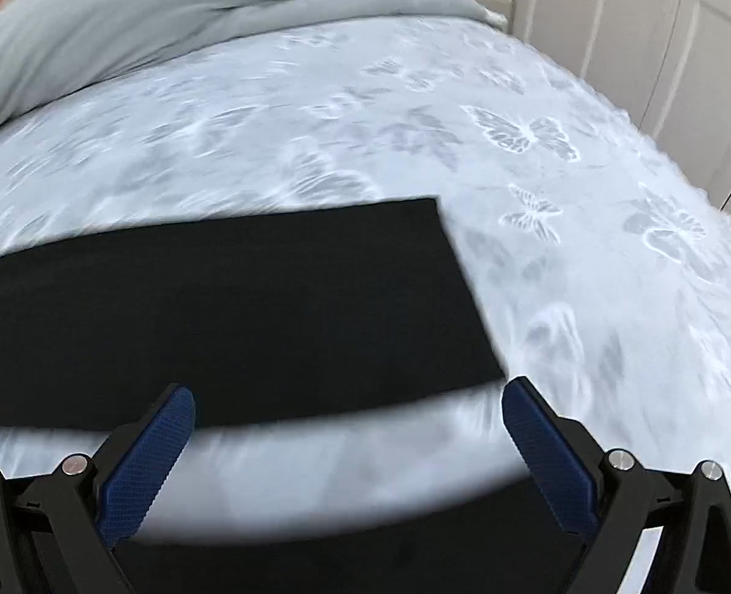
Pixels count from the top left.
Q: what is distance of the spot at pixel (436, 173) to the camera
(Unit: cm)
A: 32.0 cm
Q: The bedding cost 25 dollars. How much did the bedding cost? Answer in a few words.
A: 25 dollars
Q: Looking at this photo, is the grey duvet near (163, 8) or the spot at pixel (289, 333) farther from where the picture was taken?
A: the grey duvet near (163, 8)
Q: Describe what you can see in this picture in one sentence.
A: A piece of black fabric lies on a bed with a pale, butterfly-patterned cover, with grey bedding at the top left and two blue-padded gripper fingers in the foreground.
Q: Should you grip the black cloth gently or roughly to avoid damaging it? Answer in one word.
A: Gently
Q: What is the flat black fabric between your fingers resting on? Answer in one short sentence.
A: It is resting on the pale butterfly-patterned bed cover.
